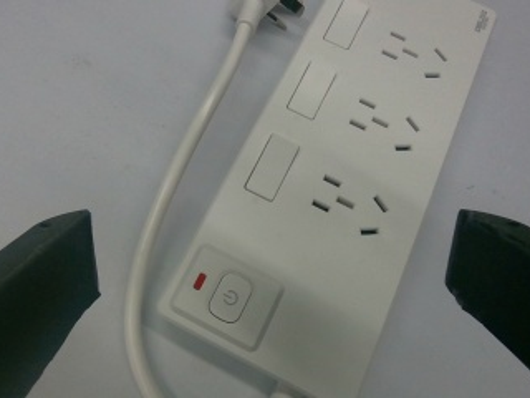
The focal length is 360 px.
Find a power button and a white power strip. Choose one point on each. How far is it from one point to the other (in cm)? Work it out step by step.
Power button: at (231, 300), depth ≈ 14.0 cm
White power strip: at (350, 174), depth ≈ 15.9 cm
Gap across the image ≈ 7.3 cm
Depth gap = 15.9 - 14.0 = 1.9 cm
Distance = sqrt(gap across the image^2 + depth gap^2) = sqrt(7.3^2 + 1.9^2) = 7.5 cm
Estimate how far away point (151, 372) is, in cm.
15.6
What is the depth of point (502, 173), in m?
0.191
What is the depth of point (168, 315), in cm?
14.0
